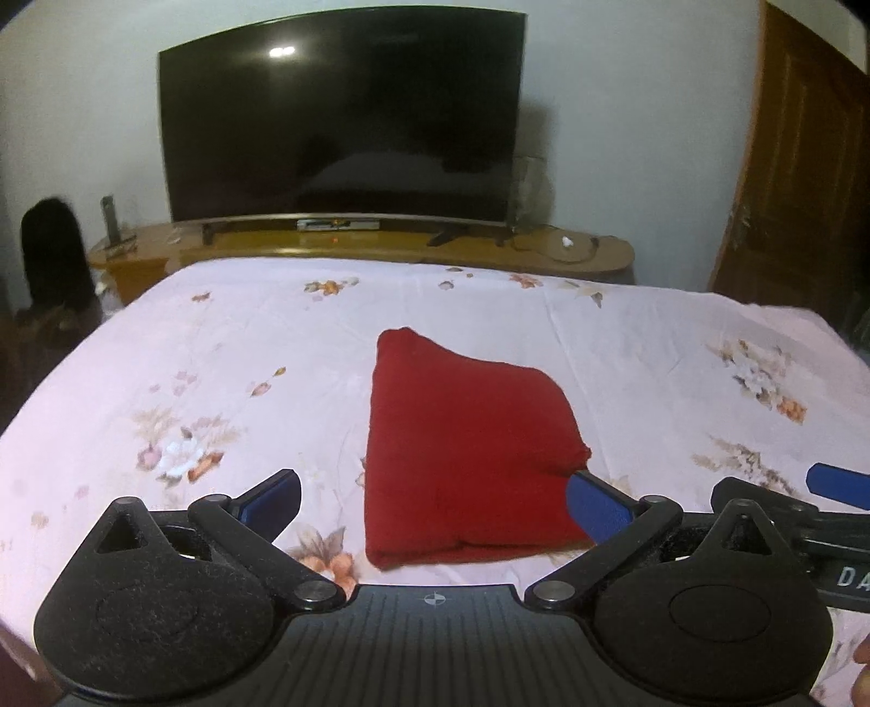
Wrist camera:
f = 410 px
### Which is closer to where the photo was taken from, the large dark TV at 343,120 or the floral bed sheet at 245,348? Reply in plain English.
That would be the floral bed sheet.

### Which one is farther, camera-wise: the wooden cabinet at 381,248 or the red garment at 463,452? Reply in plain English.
The wooden cabinet is the farther one.

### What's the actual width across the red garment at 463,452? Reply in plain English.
The red garment at 463,452: about 21.0 cm.

